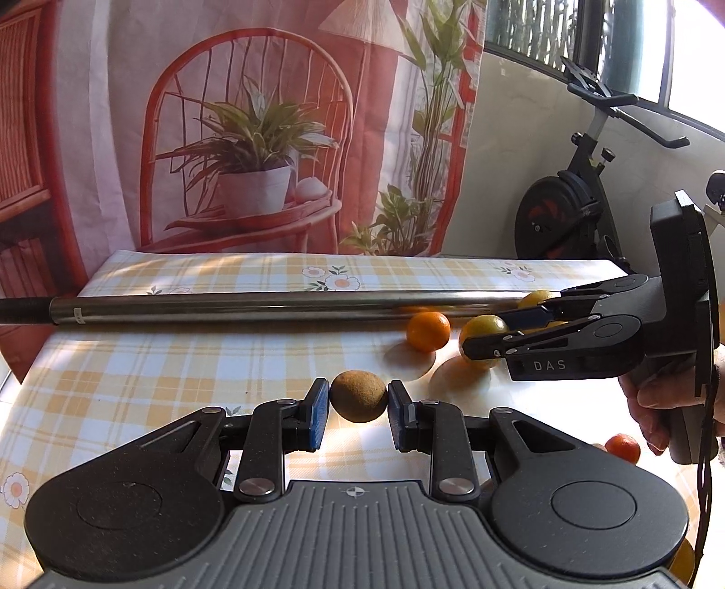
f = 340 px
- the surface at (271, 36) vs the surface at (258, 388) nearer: the surface at (258, 388)
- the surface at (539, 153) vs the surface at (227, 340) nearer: the surface at (227, 340)
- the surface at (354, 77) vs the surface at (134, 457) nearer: the surface at (134, 457)
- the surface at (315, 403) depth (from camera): 11 centimetres
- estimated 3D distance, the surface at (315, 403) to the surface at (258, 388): 14 centimetres
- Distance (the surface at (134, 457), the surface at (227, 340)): 23 centimetres
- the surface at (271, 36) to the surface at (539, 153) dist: 136 centimetres
